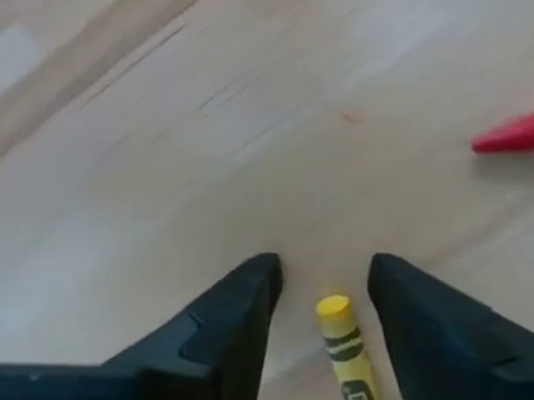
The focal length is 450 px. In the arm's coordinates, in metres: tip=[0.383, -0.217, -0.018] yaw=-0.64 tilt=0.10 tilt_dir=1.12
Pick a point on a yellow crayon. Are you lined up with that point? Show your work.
Yellow crayon: at (345, 346)
Going straight down, the gripper lands at: (329, 278)
Error right in the image ≈ 0.004 m
Error up in the image ≈ -0.012 m
Image right, in the arm's axes = (cos(yaw), sin(yaw)) = (cos(-0.64), sin(-0.64)) = (0.802, -0.597)
Image up, in the arm's axes = (-sin(yaw), cos(yaw)) = (0.597, 0.802)
Move = error right × image right + error up × image up = 0.004 × (0.802, -0.597) + (-0.012) × (0.597, 0.802) = (-0.004, -0.012) m
Goal = tip + move = (0.383, -0.217) + (-0.004, -0.012) = (0.379, -0.229) m
Distance to move = √((-0.004)² + (-0.012)²) = 0.013 m
Lined up (within 0.02 m)? 0.013 < 0.02, so yes
